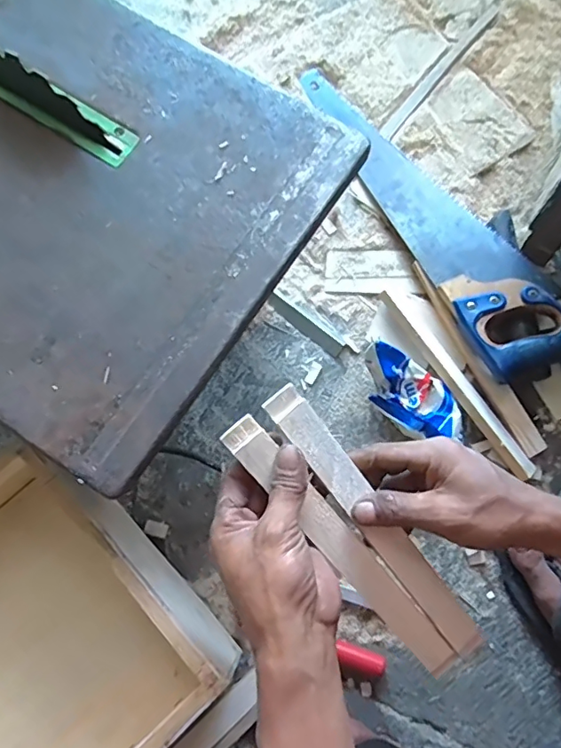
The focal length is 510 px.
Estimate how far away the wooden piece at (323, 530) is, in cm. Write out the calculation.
Opposite edges: (232, 425), (448, 665)
Real size ≈ 23.9 cm
Apparent size = √((448 - 232)² + (665 - 425)²) = 323 px
Depth = focal length · real size / apparent size = 510 · 23.9 / 323 = 37.7 cm
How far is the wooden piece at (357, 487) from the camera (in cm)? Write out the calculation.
Opposite edges: (275, 392), (474, 647)
Real size ≈ 24.1 cm
Apparent size = √((474 - 275)² + (647 - 392)²) = 323 px
Depth = focal length · real size / apparent size = 510 · 24.1 / 323 = 38.1 cm
